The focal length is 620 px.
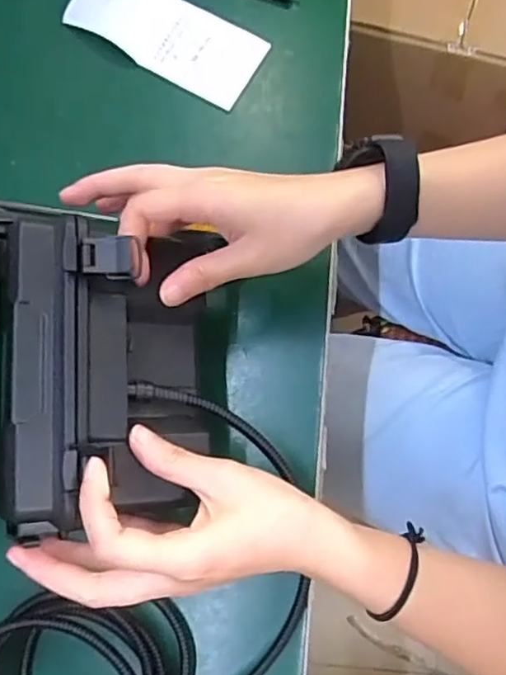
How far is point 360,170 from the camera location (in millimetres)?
376

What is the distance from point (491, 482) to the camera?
520 mm

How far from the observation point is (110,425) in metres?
0.347

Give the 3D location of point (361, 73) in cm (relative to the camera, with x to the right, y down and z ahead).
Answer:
(12.6, -30.4, 72.2)

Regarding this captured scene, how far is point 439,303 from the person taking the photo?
0.627 m

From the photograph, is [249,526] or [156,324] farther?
[156,324]

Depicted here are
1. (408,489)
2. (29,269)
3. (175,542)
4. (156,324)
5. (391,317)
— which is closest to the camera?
(175,542)

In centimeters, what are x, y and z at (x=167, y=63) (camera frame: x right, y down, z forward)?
(-6.6, -21.6, 50.9)

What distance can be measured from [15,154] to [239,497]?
341 mm

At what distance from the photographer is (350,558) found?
1.085 ft

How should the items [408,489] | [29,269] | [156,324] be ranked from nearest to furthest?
[29,269] → [156,324] → [408,489]

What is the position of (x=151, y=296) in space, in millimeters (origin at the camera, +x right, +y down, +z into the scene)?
(-60, -24, 375)

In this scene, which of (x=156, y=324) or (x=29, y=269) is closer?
(x=29, y=269)

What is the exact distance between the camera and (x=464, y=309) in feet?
2.021

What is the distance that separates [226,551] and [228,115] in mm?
338

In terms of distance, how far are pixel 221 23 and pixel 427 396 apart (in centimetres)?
37.0

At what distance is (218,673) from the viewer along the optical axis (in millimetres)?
409

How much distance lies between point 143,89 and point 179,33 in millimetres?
55

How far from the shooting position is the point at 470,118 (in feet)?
2.438

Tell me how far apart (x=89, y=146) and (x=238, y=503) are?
316mm

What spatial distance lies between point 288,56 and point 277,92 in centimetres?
2.8

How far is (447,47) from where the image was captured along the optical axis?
69.0 centimetres

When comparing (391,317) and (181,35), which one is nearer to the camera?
(181,35)
